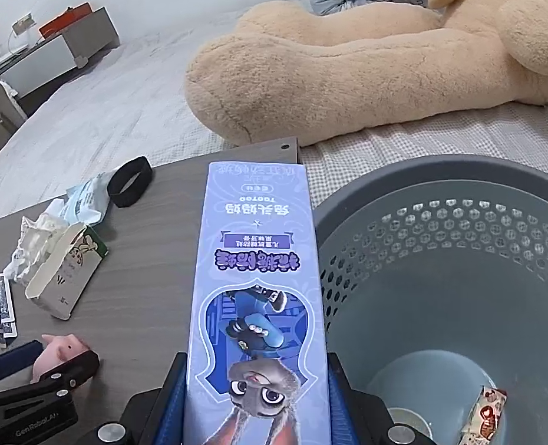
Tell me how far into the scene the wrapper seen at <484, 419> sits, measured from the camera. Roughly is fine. The camera is 30 centimeters from the wrapper seen at <484, 419>.
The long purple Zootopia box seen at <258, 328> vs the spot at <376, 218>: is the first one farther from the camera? No.
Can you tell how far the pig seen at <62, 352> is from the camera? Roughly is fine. Its depth is about 21 centimeters.
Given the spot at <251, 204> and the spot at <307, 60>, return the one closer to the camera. The spot at <251, 204>.
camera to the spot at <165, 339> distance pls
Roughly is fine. Its depth is about 23 centimeters.
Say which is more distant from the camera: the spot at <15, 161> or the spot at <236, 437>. The spot at <15, 161>, by depth.
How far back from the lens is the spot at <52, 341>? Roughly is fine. 22 centimeters, roughly.
